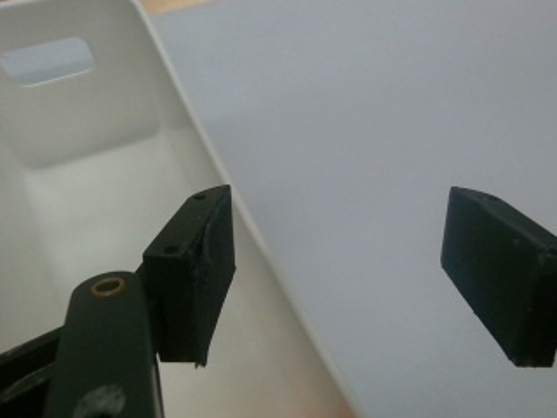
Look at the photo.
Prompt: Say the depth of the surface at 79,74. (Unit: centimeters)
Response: 21.4 centimeters

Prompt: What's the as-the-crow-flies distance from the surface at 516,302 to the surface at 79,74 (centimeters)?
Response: 23.1 centimeters

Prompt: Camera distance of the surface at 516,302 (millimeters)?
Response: 72 millimeters

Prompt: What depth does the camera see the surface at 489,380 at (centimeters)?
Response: 20.4 centimeters

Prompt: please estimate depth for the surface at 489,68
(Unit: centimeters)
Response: 31.6 centimeters

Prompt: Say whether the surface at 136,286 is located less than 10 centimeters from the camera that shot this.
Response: yep

